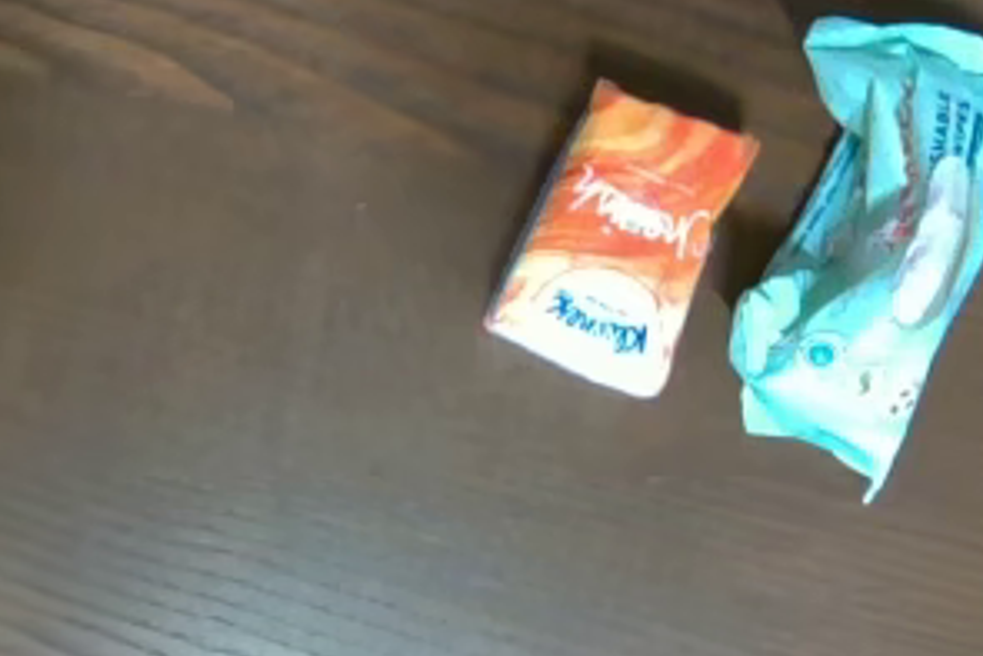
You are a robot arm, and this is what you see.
Prompt: In the picture, if the teal packet at (951, 108) slid a little to the left, would the sideways gap between the teal packet at (951, 108) and the orange packet at (594, 298) widen?
Response: No

Prompt: If the teal packet at (951, 108) were stacked directly on top of the orange packet at (594, 298), which way would the teal packet at (951, 108) have to shift sideways in the image: left or right?
Response: Left

Prompt: If you spun the picture half a turn, which of the teal packet at (951, 108) or the orange packet at (594, 298) would sit lower in the frame?
Response: The teal packet

